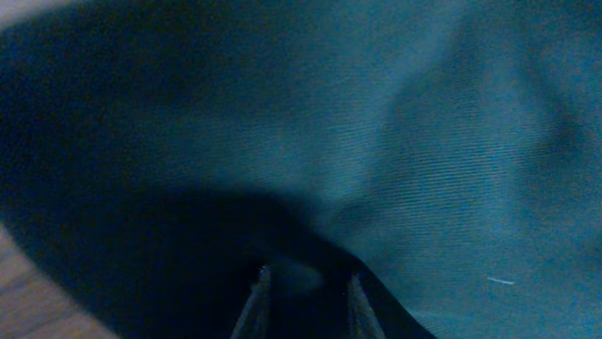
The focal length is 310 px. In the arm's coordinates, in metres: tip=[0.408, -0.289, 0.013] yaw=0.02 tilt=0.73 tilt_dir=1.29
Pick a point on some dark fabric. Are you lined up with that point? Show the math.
Dark fabric: at (333, 137)
Spot straight below the gripper: (299, 277)
Gap right in the image ~ 0.005 m
Gap up in the image ~ 0.042 m
Image right, in the arm's axes = (cos(yaw), sin(yaw)) = (cos(0.02), sin(0.02)) = (1.000, 0.020)
Image up, in the arm's axes = (-sin(yaw), cos(yaw)) = (-0.020, 1.000)
Move = gap right * image right + gap up * image up = 0.005 * (1.000, 0.020) + 0.042 * (-0.020, 1.000) = (0.004, 0.042) m
Target = tip + move = (0.408, -0.289) + (0.004, 0.042) = (0.412, -0.247) m
Length of the move = sqrt(0.004**2 + 0.042**2) = 0.042 m
Lined up (within 0.02 m)? 0.042 >= 0.02, so no
